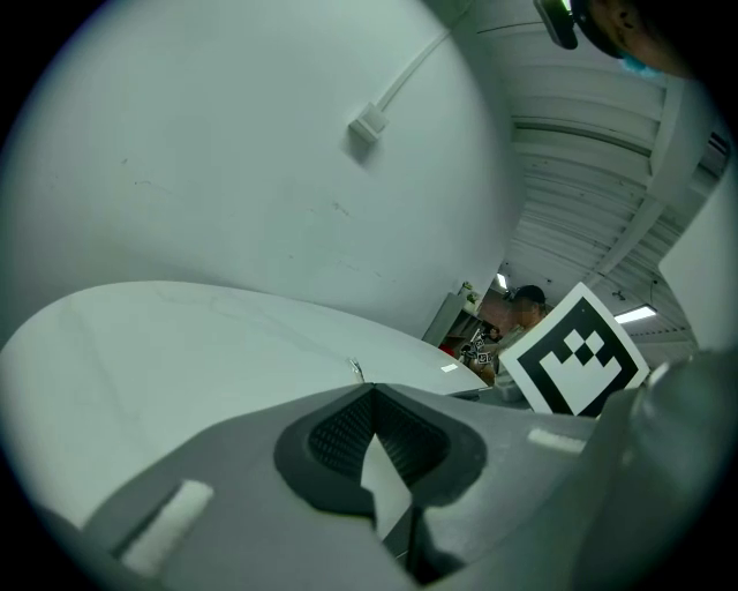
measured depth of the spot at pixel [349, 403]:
3 in
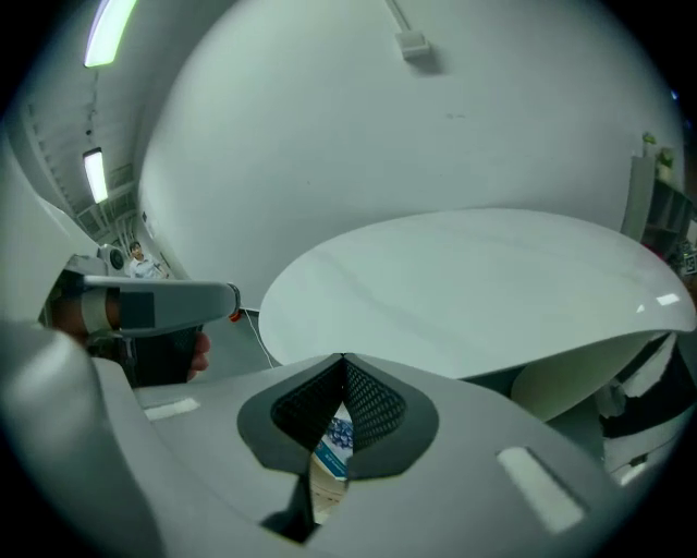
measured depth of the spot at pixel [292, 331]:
10 in
